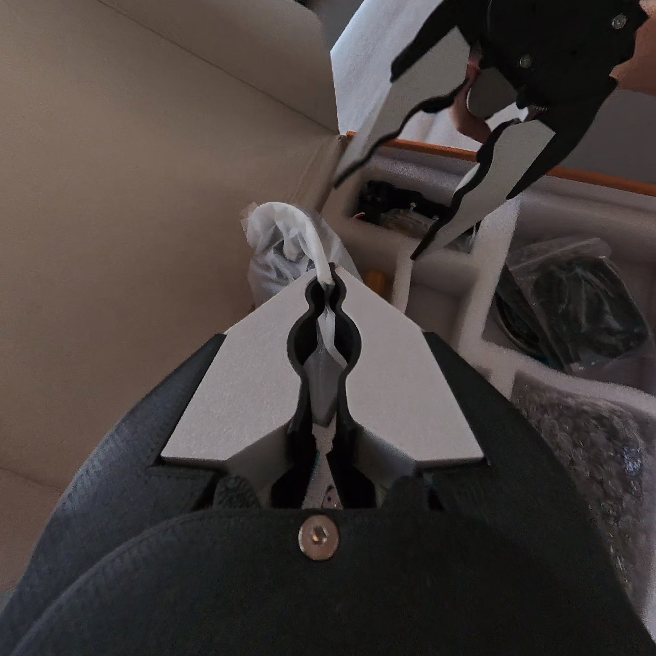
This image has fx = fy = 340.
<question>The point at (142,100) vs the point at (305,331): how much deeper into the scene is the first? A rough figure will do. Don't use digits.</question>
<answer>six inches</answer>
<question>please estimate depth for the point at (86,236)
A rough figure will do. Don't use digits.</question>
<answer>nine inches</answer>
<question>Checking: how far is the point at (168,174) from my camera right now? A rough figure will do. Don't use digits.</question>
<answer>ten inches</answer>
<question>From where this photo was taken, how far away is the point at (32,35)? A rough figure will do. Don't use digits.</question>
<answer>nine inches</answer>
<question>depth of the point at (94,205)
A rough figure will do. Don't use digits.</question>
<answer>nine inches</answer>
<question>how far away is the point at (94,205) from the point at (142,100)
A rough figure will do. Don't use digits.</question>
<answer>four inches</answer>
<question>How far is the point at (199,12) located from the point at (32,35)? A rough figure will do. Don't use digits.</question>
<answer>five inches</answer>
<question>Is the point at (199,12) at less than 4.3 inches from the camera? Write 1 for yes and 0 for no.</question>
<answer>0</answer>
